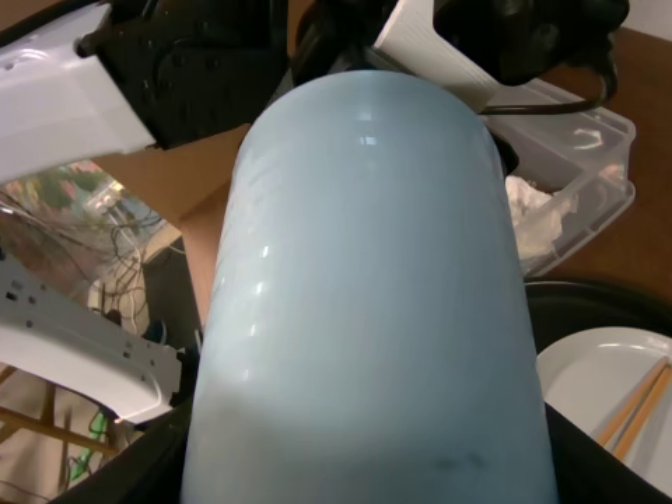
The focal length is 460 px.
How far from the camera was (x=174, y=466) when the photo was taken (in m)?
0.074

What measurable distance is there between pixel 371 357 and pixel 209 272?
79.9 cm

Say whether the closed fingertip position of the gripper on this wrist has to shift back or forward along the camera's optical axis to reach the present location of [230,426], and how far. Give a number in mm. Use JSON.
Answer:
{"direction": "back", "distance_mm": 27}

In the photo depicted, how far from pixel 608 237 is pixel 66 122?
50.9 cm

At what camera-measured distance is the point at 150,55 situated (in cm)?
19.9

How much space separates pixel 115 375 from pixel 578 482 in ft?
1.331

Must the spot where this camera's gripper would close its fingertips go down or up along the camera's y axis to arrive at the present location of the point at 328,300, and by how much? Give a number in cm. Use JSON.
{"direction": "up", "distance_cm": 2.7}

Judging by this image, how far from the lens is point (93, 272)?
2841mm

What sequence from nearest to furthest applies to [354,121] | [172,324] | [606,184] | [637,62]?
[354,121] < [606,184] < [637,62] < [172,324]

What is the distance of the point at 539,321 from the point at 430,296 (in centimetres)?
45.5

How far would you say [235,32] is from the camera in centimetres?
19.7

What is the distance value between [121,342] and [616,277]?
0.490 meters

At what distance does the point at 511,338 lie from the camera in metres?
0.075

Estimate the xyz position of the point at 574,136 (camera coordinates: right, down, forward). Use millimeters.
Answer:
(290, -140, 530)

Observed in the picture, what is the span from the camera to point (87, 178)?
2.535 metres

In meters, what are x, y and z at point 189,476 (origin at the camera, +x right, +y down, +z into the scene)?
(-0.022, 0.034, 0.070)

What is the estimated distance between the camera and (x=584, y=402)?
406 millimetres

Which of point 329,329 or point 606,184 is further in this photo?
point 606,184

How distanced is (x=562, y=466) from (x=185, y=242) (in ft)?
3.020

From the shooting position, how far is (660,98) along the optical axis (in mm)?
553

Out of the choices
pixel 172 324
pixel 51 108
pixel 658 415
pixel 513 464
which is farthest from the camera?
pixel 172 324

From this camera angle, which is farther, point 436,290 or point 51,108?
point 51,108

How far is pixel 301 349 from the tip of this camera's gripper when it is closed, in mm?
35

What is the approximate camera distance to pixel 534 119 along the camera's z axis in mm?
592

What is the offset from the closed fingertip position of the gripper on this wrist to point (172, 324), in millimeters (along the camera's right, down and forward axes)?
(-764, 303, 2086)

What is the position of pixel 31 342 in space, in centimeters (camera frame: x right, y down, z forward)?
(-22.1, 6.6, 34.4)

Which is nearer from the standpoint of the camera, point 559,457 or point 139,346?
point 559,457
